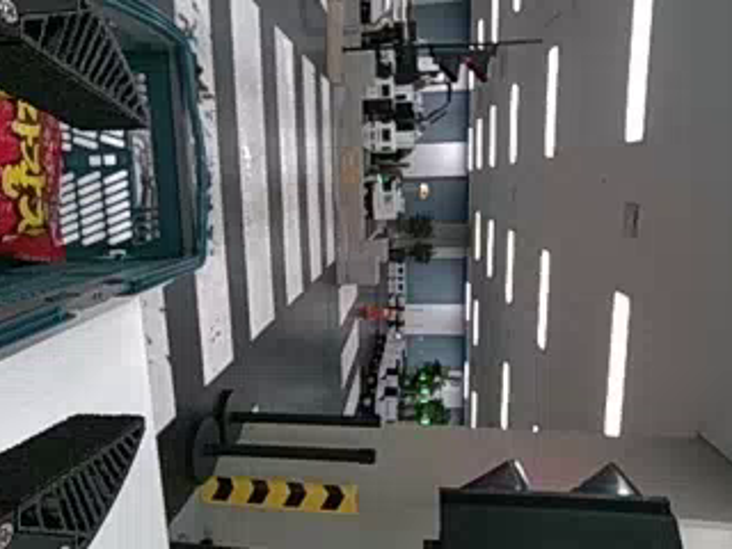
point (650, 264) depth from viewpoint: 3.56 m
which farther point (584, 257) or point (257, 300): point (584, 257)
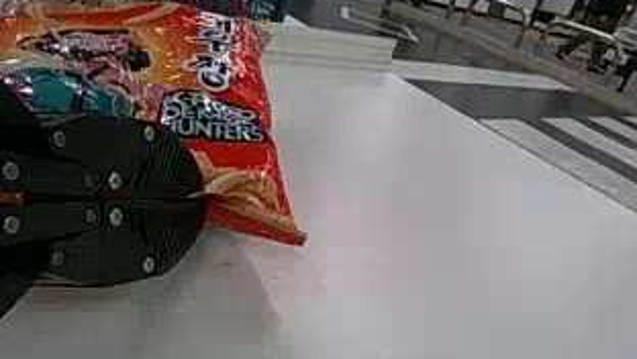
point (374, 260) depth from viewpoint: 0.25 m
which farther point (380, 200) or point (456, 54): point (456, 54)
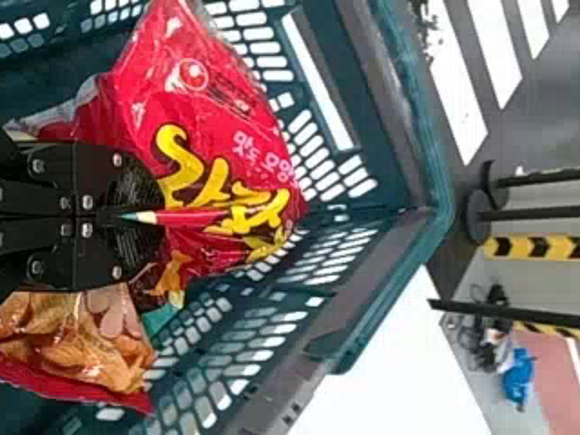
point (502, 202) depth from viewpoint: 2.58 m
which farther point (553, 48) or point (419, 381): point (553, 48)
